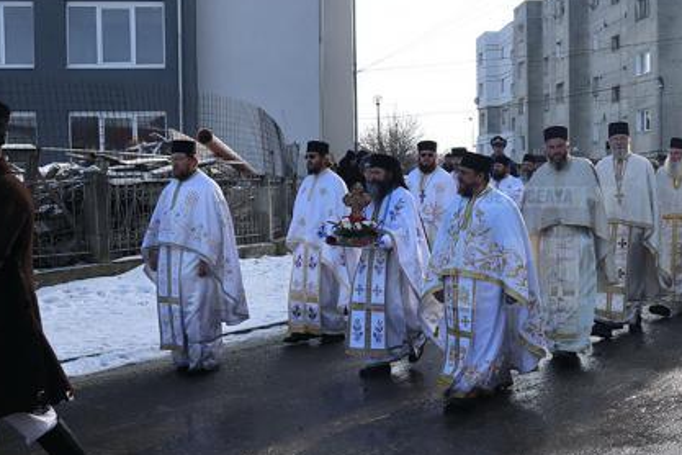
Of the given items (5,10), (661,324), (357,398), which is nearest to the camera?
(357,398)

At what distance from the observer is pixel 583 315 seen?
8932 millimetres

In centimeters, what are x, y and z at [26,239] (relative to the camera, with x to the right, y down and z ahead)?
(-154, 6, 504)

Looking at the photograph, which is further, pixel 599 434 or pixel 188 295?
pixel 188 295

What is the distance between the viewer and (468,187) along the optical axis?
7431mm

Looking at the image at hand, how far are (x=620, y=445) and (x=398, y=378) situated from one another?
2.74m

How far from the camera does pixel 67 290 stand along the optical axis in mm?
13427

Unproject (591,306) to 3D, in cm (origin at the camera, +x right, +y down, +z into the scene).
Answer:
(226, 72, 896)

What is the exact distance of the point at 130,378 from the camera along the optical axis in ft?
29.2

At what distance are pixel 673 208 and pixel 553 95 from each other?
208 ft

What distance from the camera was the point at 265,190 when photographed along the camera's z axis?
1847 cm

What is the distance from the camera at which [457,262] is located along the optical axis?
7.38m

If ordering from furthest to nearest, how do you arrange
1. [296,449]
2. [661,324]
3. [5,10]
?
[5,10], [661,324], [296,449]

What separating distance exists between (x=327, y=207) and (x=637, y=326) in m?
3.55

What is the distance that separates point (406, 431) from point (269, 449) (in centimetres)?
95

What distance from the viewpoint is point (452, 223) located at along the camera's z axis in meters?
7.54

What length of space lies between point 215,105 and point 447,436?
19.9 m

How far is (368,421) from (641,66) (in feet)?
176

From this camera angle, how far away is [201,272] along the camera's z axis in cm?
900

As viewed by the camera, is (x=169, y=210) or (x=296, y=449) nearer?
(x=296, y=449)

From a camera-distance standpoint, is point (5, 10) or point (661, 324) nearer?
point (661, 324)

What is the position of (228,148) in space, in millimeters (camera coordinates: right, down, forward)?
(-2324, -1636, 20953)

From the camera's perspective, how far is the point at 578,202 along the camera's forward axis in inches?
351
